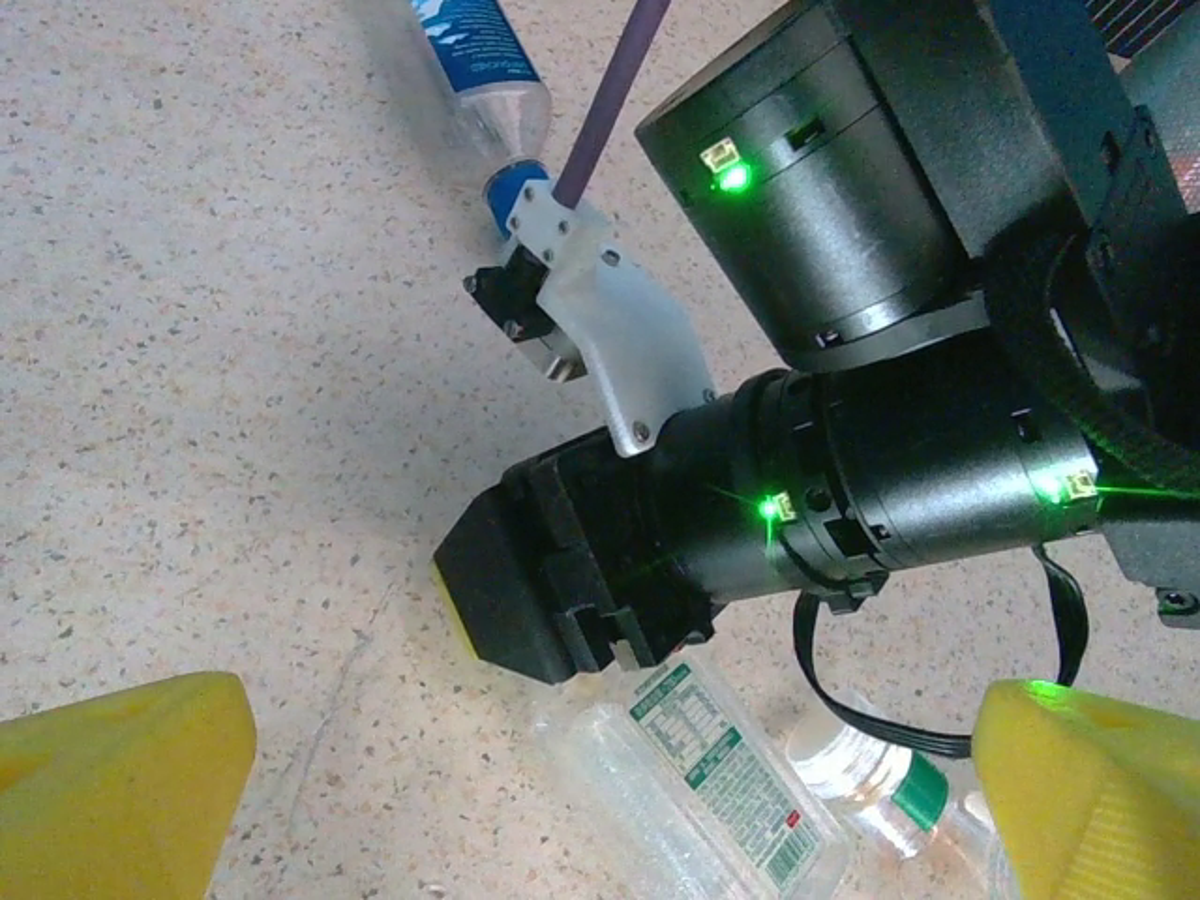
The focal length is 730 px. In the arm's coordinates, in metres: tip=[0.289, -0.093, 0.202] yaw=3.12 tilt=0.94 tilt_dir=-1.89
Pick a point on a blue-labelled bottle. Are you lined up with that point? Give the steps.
Blue-labelled bottle: at (469, 89)
Going straight down, the gripper lands at: (411, 745)
Offset right in the picture ≈ -0.011 m (measured parallel to the ground, though from here the point appears right of the landing spot)
Offset up in the picture ≈ 0.253 m
Picture right, in the arm's axes = (cos(yaw), sin(yaw)) = (cos(3.12), sin(3.12)) = (-1.000, 0.022)
Picture up, in the arm's axes = (-sin(yaw), cos(yaw)) = (-0.022, -1.000)
Move = offset right · picture right + offset up · picture up = -0.011 · (-1.000, 0.022) + 0.253 · (-0.022, -1.000) = (0.005, -0.253) m
New position = tip + move = (0.289, -0.093) + (0.005, -0.253) = (0.294, -0.346) m
Length of the move = √(0.005² + (-0.253)²) = 0.253 m
Lined up (within 0.02 m)? 0.253 ≥ 0.02, so no
